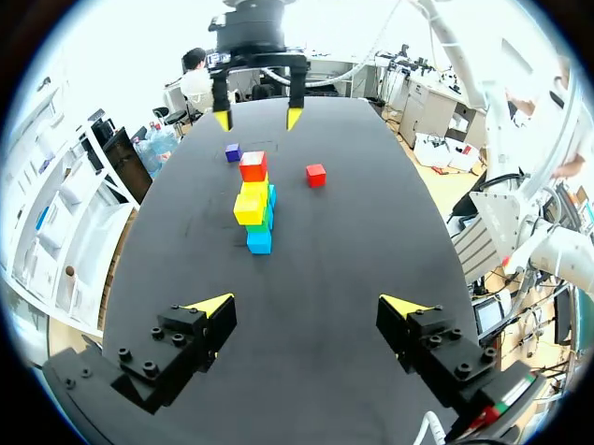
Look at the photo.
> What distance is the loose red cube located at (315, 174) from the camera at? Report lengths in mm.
357
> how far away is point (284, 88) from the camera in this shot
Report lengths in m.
1.979
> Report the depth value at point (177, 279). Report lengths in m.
0.274
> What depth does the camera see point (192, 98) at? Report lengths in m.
1.527
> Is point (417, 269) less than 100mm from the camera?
nope
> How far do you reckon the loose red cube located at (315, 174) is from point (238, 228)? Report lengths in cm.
17.1
